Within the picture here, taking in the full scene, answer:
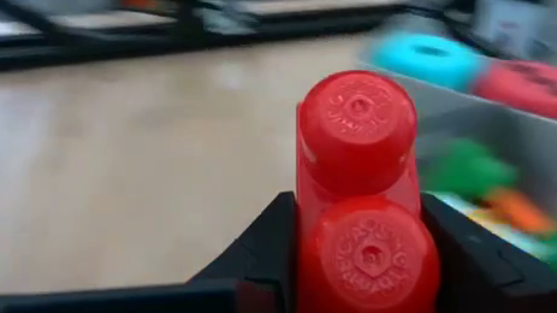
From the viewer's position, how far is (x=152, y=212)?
0.301 meters

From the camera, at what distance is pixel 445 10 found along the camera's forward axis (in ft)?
1.853

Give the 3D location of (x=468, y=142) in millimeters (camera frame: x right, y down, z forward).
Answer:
(120, -9, 234)

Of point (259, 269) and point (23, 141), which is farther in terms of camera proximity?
point (23, 141)

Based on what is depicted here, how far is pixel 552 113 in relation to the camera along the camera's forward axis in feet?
0.796

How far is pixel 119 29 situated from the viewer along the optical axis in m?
0.533

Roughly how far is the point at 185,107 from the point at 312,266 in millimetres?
362

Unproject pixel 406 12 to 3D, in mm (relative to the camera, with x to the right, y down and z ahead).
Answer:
(200, -226, 584)

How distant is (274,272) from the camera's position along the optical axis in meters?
0.066

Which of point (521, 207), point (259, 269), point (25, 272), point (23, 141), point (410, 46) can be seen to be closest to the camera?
point (259, 269)

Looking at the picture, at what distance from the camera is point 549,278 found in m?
0.058

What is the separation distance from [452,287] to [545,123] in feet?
0.711

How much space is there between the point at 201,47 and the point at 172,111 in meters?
0.148

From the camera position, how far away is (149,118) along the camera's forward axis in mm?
401

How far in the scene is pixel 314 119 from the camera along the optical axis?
84 millimetres

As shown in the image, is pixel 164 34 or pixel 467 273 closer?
pixel 467 273

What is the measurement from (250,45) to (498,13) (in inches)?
67.02
